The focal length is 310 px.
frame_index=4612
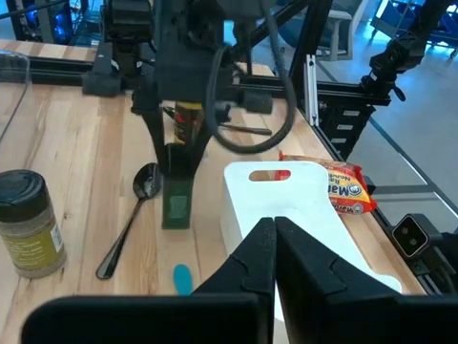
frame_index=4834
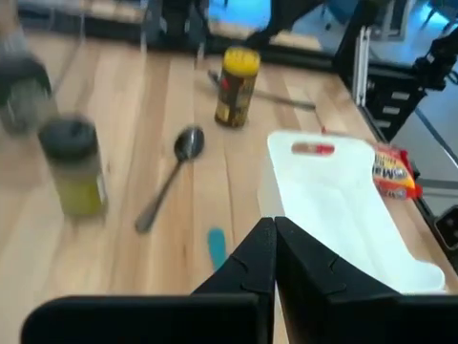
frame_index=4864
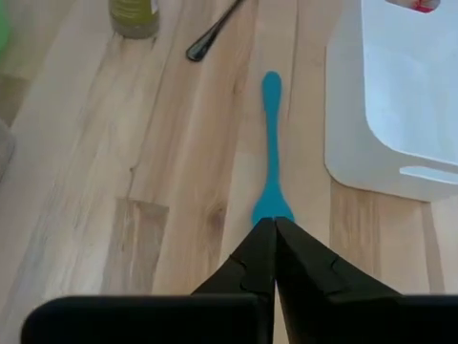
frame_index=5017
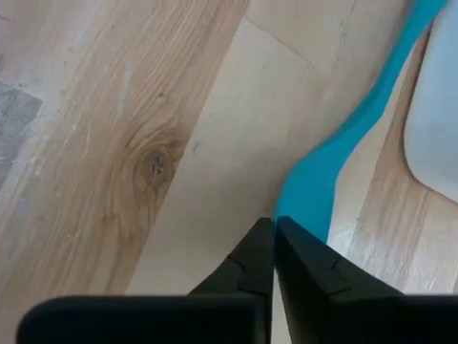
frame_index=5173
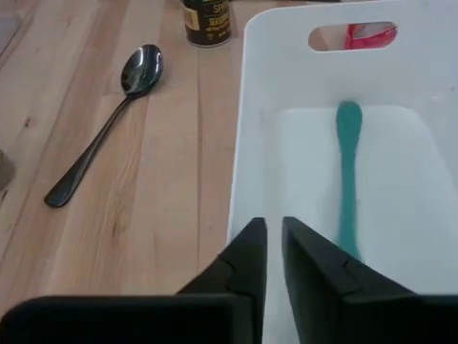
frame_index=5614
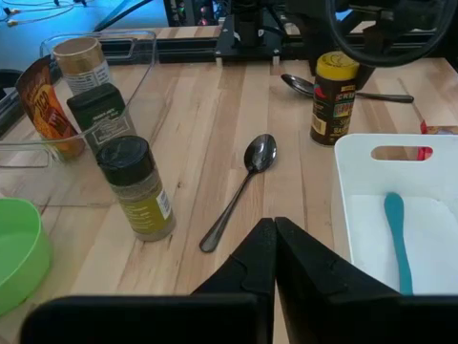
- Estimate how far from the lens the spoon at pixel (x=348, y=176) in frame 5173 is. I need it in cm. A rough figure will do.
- 21 centimeters
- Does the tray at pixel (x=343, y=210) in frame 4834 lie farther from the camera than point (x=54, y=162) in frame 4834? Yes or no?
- Yes
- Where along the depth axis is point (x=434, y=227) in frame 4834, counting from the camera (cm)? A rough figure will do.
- 40 centimeters
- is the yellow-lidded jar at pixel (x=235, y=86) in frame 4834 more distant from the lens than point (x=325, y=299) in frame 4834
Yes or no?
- Yes
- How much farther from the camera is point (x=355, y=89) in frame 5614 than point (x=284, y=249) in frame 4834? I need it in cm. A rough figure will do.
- 26 centimeters
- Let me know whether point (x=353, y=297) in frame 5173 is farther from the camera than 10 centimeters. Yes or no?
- No
